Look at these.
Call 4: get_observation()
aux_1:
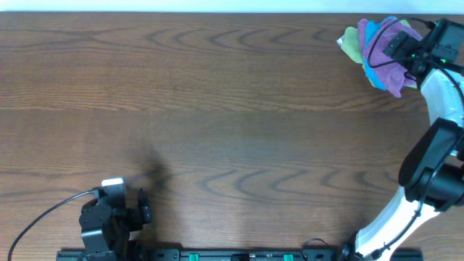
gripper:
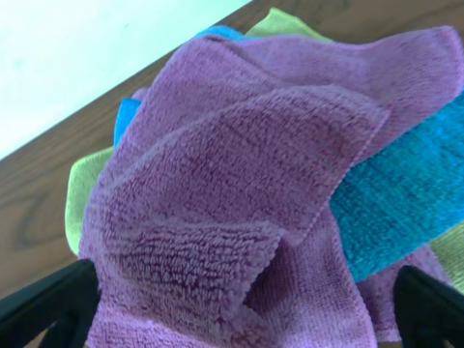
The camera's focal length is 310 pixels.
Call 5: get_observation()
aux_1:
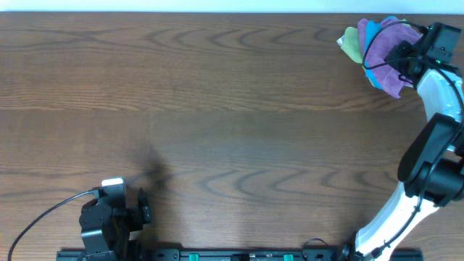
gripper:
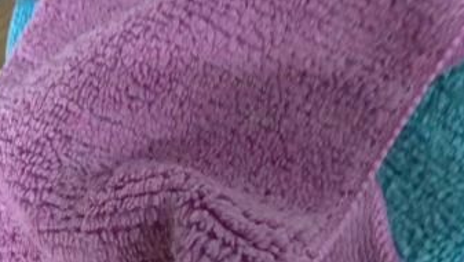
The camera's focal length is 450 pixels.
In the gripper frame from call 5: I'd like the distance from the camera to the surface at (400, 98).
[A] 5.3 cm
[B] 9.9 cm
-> [B] 9.9 cm
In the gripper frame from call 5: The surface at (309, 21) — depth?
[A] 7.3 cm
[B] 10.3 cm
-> [B] 10.3 cm
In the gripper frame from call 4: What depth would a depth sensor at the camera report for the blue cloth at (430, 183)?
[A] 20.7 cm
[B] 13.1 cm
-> [B] 13.1 cm
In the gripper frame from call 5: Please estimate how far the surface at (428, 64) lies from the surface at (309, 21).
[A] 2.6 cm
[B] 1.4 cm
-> [A] 2.6 cm
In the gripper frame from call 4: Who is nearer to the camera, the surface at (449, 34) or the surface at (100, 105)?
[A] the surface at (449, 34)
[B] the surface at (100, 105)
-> [A] the surface at (449, 34)
